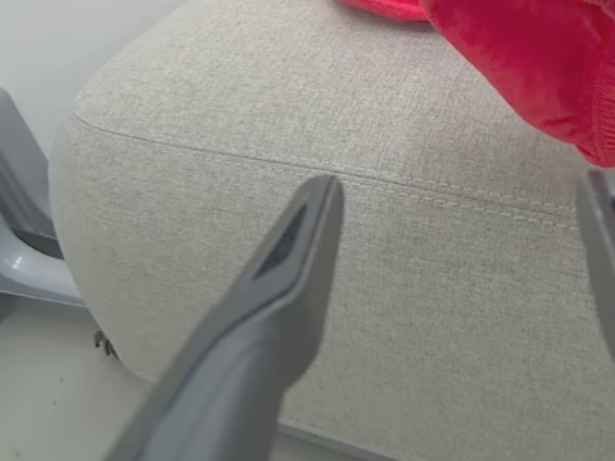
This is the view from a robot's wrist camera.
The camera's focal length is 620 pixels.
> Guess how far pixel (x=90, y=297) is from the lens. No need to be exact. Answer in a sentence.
The z-distance from the camera to pixel (x=90, y=297) is 51 cm.
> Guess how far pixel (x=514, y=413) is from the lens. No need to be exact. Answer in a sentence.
The z-distance from the camera to pixel (x=514, y=413) is 33 cm.
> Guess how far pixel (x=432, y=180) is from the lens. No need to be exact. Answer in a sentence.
The z-distance from the camera to pixel (x=432, y=180) is 30 cm.
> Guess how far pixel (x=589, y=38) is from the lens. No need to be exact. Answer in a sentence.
The z-distance from the camera to pixel (x=589, y=38) is 19 cm.
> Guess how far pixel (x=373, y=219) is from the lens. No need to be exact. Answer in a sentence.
The z-distance from the camera to pixel (x=373, y=219) is 32 cm.
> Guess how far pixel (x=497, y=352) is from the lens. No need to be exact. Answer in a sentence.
The z-distance from the camera to pixel (x=497, y=352) is 31 cm.
